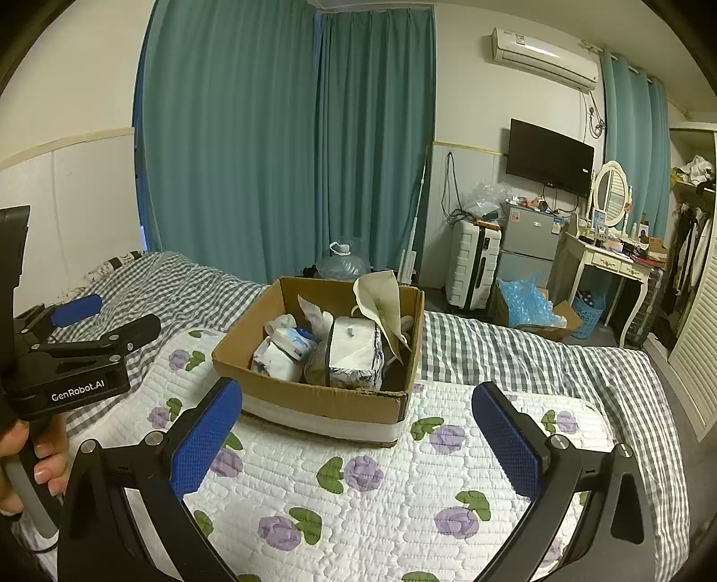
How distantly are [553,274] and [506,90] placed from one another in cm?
146.1

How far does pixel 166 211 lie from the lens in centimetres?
90.4

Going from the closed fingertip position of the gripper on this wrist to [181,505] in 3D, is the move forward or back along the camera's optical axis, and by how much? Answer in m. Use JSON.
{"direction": "back", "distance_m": 0.084}

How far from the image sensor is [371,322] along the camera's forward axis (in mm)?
301

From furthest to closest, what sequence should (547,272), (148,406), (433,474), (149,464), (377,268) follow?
(377,268), (547,272), (148,406), (433,474), (149,464)

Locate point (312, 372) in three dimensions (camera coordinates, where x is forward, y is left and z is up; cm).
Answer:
(35.5, 6.1, -9.5)

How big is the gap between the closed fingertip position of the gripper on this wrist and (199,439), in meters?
0.08

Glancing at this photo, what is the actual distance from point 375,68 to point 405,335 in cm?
225.0

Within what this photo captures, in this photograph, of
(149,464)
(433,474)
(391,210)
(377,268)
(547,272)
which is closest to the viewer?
(149,464)

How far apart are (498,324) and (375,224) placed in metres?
1.25

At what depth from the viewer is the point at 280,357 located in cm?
33.3

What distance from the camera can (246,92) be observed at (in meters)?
1.09

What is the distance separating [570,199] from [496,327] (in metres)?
1.90

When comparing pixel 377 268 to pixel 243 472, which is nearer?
pixel 243 472

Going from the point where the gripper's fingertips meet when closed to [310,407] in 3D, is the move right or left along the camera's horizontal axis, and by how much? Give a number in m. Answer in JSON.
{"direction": "left", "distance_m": 0.048}

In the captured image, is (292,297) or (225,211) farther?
(225,211)

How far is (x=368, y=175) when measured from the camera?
2040mm

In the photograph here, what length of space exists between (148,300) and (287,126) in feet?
5.10

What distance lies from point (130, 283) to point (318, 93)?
6.553 ft

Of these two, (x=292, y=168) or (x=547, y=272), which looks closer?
(x=547, y=272)

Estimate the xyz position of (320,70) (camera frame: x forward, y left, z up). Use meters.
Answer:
(1.640, 0.300, 1.851)

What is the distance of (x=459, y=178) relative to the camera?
5.950 feet

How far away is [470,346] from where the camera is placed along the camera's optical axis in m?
0.44

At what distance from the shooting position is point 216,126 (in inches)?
39.62

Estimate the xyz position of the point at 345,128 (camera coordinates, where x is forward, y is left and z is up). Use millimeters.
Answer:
(1897, 100, 1370)

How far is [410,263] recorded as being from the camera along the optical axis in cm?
208.2

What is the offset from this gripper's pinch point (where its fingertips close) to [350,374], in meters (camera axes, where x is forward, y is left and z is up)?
(0.114, 0.008, -0.029)
